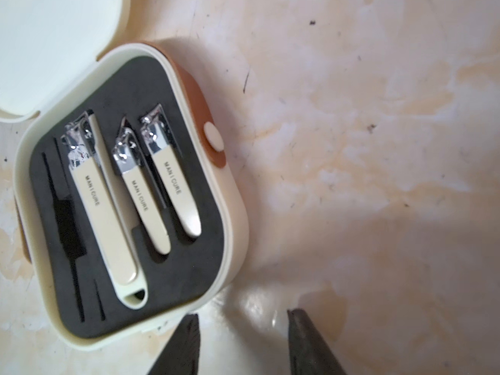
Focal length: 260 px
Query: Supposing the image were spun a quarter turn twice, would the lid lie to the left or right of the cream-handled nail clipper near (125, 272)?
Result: right
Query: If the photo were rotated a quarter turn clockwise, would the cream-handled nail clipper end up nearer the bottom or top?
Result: top
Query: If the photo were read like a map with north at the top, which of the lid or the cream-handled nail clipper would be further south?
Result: the cream-handled nail clipper
